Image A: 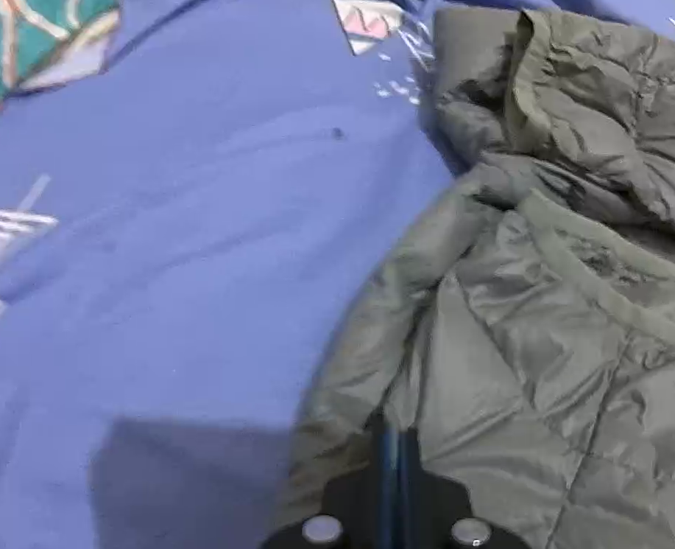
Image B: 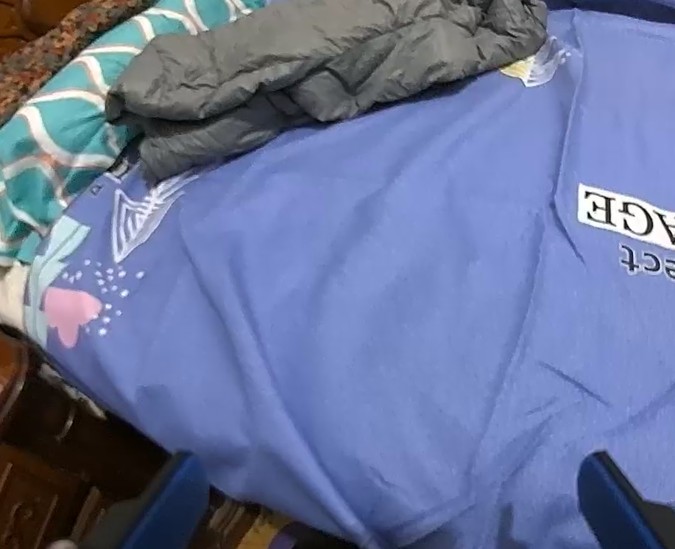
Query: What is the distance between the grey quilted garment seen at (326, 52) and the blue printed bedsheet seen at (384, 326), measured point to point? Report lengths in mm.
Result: 256
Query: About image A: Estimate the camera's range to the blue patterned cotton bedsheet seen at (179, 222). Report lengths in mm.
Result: 223
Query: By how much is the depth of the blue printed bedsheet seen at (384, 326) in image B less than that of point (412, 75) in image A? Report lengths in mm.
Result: 59
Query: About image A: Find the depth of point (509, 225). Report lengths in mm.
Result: 177
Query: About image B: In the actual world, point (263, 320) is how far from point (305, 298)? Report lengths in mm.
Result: 28
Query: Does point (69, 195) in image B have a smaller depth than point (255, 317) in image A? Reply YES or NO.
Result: NO
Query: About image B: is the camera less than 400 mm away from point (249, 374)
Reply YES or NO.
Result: YES
